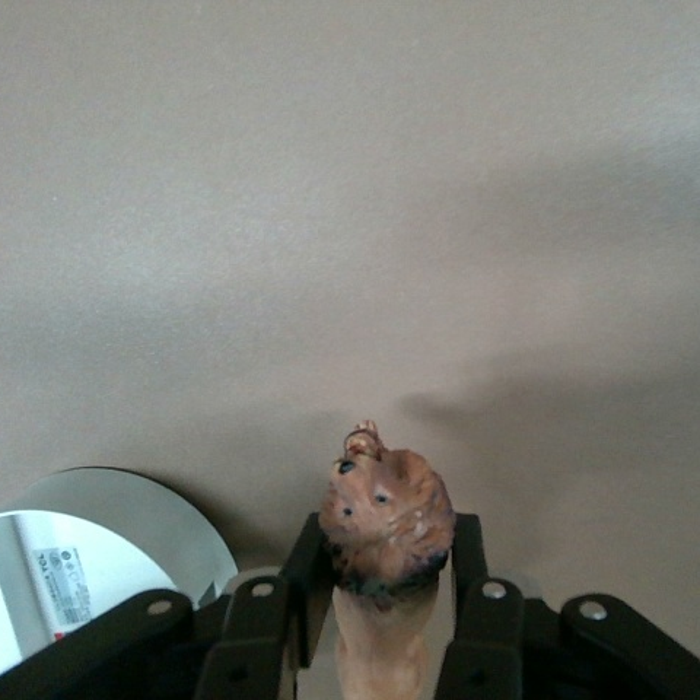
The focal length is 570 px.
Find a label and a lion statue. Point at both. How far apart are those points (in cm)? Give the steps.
Label: pixel (64, 586), depth: about 21.3 cm
Lion statue: pixel (387, 512), depth: about 12.5 cm
Offset across the image: about 14.0 cm
Depth offset = 21.3 - 12.5 = 8.8 cm
Total distance = sqrt(offset across the image^2 + depth offset^2) = sqrt(14.0^2 + 8.8^2) = 16.5 cm
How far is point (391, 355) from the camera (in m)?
0.217
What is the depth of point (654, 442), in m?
0.218
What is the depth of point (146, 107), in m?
0.203
